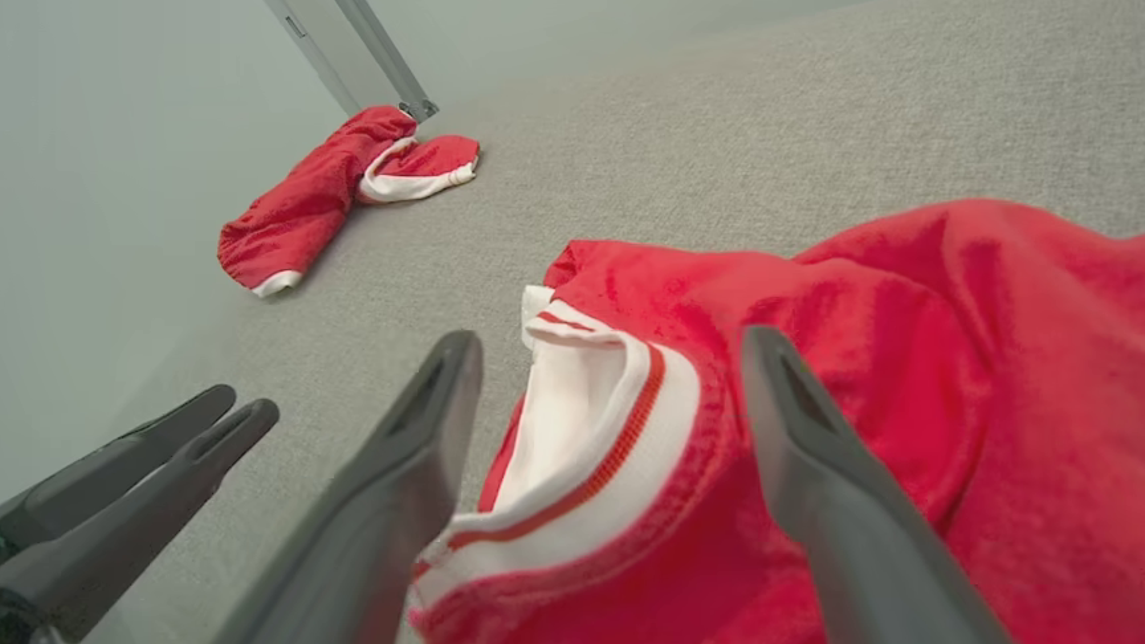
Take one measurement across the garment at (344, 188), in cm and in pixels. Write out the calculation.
Actual span ≈ 16.2 cm
Opposite edges: (220, 262), (420, 143)
Apparent span = √((420 - 220)² + (262 - 143)²) = 233 px
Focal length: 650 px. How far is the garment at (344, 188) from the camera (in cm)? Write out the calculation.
Distance = focal length · actual span / apparent span = 650 · 16.2 / 233 = 45.2 cm
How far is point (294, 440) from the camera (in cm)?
30.4
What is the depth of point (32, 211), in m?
0.705
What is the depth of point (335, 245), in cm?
45.3
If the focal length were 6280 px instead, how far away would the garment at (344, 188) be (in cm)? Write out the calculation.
Distance = focal length · actual span / apparent span = 6280 · 16.2 / 233 = 436.6 cm
